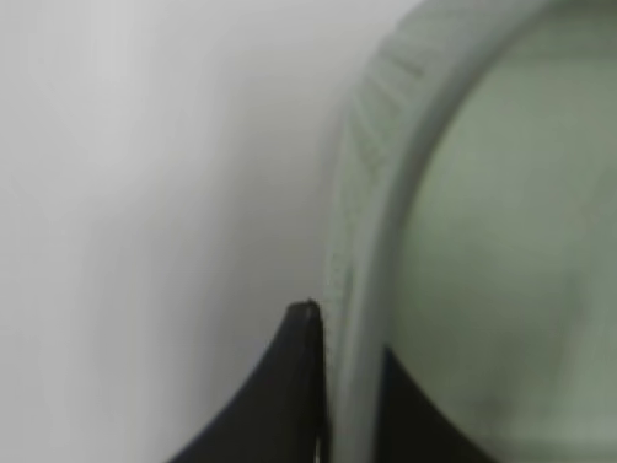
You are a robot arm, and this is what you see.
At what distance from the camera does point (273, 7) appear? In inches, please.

8.1

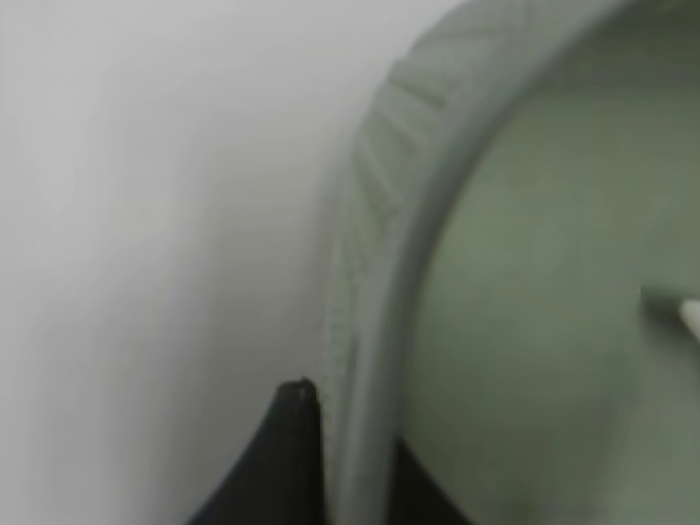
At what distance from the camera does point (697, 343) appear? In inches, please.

8.1

